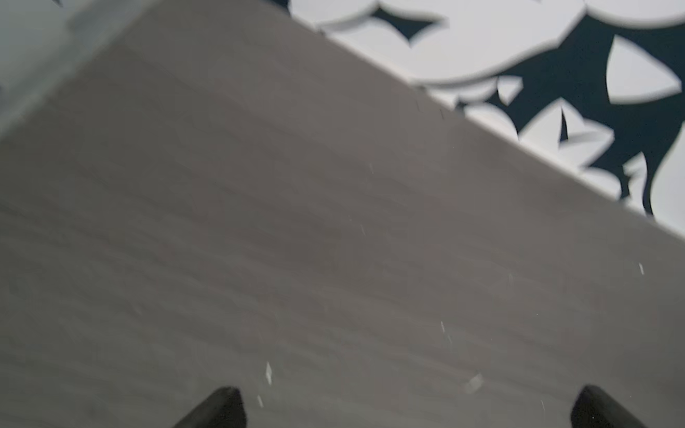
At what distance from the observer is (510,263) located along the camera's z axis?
393mm

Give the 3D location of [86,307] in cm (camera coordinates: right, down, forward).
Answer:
(-17.3, 6.1, 28.0)

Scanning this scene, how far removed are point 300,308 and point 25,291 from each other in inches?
7.11

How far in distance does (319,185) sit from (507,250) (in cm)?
23.6

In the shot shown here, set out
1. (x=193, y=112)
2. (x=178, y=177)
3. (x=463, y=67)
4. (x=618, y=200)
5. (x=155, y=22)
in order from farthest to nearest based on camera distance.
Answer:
1. (x=618, y=200)
2. (x=463, y=67)
3. (x=155, y=22)
4. (x=193, y=112)
5. (x=178, y=177)

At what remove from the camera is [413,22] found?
0.453 m

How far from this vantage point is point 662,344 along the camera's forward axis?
0.403 m

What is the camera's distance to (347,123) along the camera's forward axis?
42.0cm

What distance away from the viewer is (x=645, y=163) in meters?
0.484

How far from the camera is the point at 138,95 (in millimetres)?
363

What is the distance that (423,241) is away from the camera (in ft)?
1.229

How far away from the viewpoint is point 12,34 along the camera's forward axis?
382 mm

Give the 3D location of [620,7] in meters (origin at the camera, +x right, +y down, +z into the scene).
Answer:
(0.323, -0.225, 0.351)

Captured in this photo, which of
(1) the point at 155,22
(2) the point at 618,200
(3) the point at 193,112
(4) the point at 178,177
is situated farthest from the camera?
(2) the point at 618,200

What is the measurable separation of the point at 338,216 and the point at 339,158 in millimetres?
69

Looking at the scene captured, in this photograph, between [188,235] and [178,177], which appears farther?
[178,177]

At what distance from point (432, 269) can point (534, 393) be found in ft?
0.514

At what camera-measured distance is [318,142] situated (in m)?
0.396

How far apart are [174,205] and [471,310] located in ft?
0.970

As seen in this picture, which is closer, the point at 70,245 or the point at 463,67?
the point at 70,245

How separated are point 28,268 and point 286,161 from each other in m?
0.201

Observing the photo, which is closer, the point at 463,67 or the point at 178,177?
the point at 178,177

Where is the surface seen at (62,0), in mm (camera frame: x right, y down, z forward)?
(-281, -205, 414)
